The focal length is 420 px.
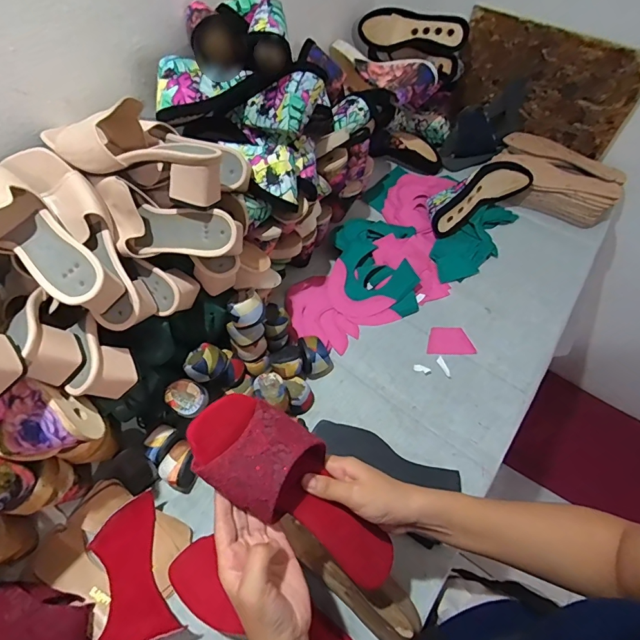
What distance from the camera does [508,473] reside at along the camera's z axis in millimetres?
1297

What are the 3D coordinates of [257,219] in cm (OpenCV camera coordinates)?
(-9.1, -14.6, 60.6)

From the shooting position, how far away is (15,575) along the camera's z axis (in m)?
0.526

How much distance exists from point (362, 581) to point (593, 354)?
54.11 inches

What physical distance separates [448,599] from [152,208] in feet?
2.088

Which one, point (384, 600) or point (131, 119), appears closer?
point (384, 600)

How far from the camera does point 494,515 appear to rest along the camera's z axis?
1.262ft

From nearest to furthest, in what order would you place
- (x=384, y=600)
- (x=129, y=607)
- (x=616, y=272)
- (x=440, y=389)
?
(x=384, y=600)
(x=129, y=607)
(x=440, y=389)
(x=616, y=272)

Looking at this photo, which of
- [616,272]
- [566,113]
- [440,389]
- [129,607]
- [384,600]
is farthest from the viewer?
[616,272]

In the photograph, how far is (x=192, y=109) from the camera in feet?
1.929

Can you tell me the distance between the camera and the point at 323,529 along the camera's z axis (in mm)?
389

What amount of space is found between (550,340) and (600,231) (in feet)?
0.993

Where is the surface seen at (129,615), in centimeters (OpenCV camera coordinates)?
(-23.2, 36.1, 50.8)

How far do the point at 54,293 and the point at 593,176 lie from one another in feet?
3.274

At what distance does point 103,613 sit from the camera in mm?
506

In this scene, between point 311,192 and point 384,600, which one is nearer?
point 384,600

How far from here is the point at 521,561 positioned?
1.236ft

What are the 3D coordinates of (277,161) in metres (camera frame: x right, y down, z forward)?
(-0.062, -0.229, 0.603)

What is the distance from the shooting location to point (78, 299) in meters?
0.427

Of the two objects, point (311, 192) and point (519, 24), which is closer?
point (311, 192)

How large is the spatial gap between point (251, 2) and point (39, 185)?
1.290 ft

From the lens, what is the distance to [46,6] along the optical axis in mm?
483

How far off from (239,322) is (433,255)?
433 millimetres
